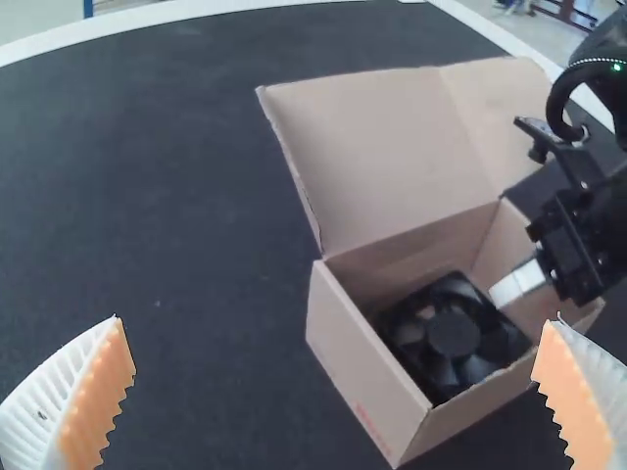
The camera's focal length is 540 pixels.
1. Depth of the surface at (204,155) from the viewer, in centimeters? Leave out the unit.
56.3
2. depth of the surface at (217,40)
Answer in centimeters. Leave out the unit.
79.1
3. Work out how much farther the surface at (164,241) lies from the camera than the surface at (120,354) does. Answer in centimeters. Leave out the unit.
34.6
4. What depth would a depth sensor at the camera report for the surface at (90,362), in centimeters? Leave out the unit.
10.5
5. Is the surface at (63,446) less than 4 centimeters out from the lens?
No.
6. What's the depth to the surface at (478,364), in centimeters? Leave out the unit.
35.2
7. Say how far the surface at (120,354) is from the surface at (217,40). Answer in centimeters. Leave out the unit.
77.2
